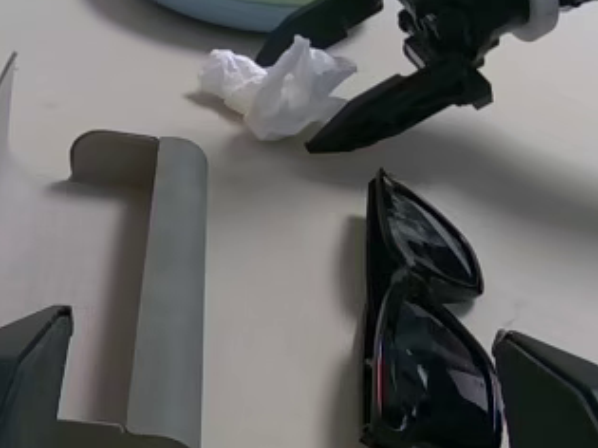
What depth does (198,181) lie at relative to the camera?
0.297 m

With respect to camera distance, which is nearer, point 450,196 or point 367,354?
point 367,354

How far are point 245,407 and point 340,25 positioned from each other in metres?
0.247

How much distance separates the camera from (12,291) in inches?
10.12

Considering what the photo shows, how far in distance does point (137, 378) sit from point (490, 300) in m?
0.167

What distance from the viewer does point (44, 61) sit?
0.399 meters

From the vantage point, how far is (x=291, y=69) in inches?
14.52

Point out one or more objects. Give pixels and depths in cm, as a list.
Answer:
- blue plate (186,6): 45.8 cm

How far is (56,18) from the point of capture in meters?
0.444

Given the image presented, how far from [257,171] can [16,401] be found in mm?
270

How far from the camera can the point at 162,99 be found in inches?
15.44

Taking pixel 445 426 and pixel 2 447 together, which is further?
pixel 445 426

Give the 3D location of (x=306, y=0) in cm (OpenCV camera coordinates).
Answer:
(0.3, -12.9, 45.5)

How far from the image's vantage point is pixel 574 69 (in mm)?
538

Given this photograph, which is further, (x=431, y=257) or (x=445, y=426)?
(x=431, y=257)

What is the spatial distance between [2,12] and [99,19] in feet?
0.185

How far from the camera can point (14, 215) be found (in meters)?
0.291

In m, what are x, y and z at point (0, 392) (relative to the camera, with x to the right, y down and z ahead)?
(-0.038, 0.021, 0.089)
